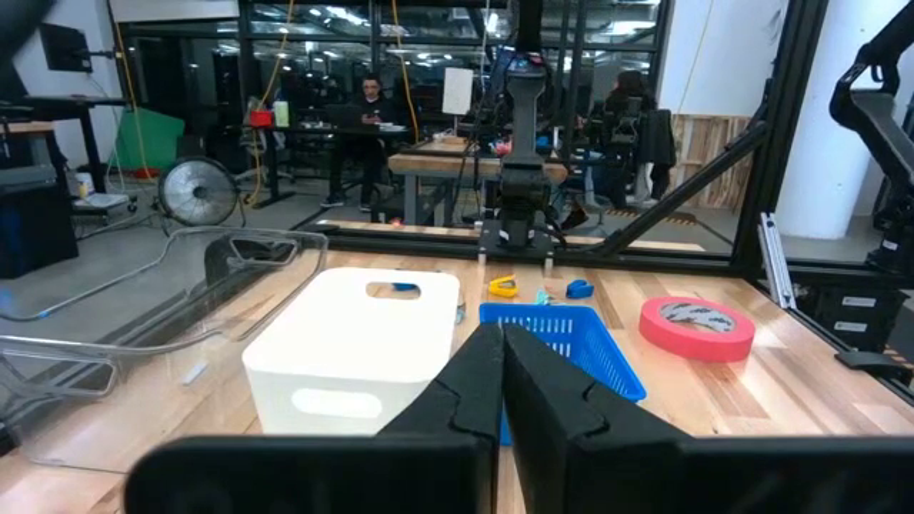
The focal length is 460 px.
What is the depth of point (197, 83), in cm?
418.7
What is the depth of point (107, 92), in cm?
366.2
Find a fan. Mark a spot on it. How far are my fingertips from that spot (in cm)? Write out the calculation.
Where the fingertips would meet: pixel (503, 342), depth ~ 11.0 cm
Fan: pixel (197, 190), depth ~ 344.3 cm
Ahead = object depth - fingertip depth = 344.3 - 11.0 = 333.3 cm
Right of the fingertips ~ -197.7 cm
Down from the fingertips ~ -55.2 cm
Straight-line distance = sqrt(ahead**2 + right**2 + down**2) = sqrt(333.3**2 + (-197.7)**2 + (-55.2)**2) = 391.4 cm
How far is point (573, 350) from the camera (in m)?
0.471
